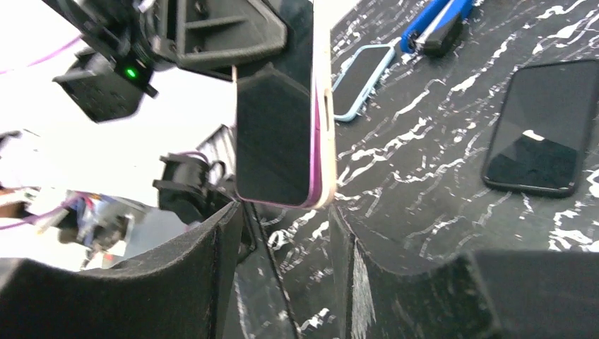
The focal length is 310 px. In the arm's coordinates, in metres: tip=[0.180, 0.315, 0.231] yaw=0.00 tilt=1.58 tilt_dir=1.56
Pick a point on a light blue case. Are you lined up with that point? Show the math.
Light blue case: pixel (348, 116)
Going straight down, the gripper lands at: (427, 313)
Error right in the picture ≈ -0.034 m
Error up in the picture ≈ 0.292 m
Picture right, in the arm's axes = (cos(yaw), sin(yaw)) = (cos(0.00), sin(0.00)) = (1.000, 0.000)
Picture up, in the arm's axes = (-sin(yaw), cos(yaw)) = (0.000, 1.000)
Move = error right · picture right + error up · picture up = -0.034 · (1.000, 0.000) + 0.292 · (0.000, 1.000) = (-0.034, 0.292) m
Target = tip + move = (0.180, 0.315) + (-0.034, 0.292) = (0.146, 0.607) m
Distance to move = √((-0.034)² + 0.292²) = 0.294 m
Lined up (within 0.02 m)? 0.294 ≥ 0.02, so no
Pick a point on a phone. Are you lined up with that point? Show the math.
Phone: pixel (542, 134)
Going straight down, the gripper lands at: (427, 313)
Error right in the picture ≈ 0.154 m
Error up in the picture ≈ 0.130 m
Picture right, in the arm's axes = (cos(yaw), sin(yaw)) = (cos(0.00), sin(0.00)) = (1.000, 0.000)
Picture up, in the arm's axes = (-sin(yaw), cos(yaw)) = (0.000, 1.000)
Move = error right · picture right + error up · picture up = 0.154 · (1.000, 0.000) + 0.130 · (0.000, 1.000) = (0.154, 0.130) m
Target = tip + move = (0.180, 0.315) + (0.154, 0.130) = (0.334, 0.445) m
Distance to move = √(0.154² + 0.130²) = 0.202 m
Lined up (within 0.02 m)? 0.202 ≥ 0.02, so no
